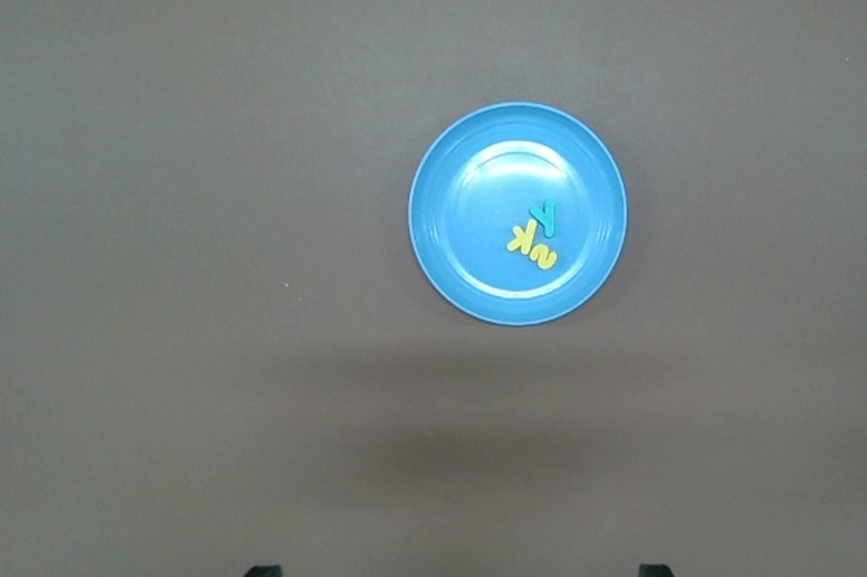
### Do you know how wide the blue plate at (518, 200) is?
196 millimetres

